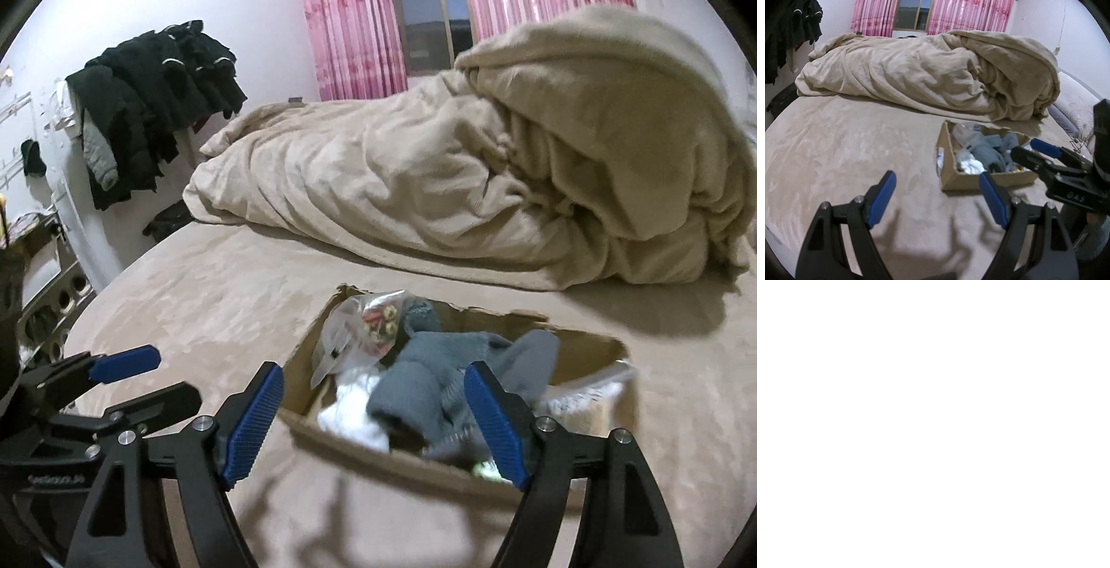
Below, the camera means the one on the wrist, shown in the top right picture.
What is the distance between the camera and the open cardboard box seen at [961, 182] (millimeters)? 193 mm
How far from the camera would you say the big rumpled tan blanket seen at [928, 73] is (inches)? 13.8 in
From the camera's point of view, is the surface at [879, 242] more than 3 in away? Yes
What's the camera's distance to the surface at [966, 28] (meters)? 1.867 m
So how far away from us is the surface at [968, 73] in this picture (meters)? 0.358 m
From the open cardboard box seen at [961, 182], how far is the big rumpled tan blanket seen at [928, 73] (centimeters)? 30.9 cm
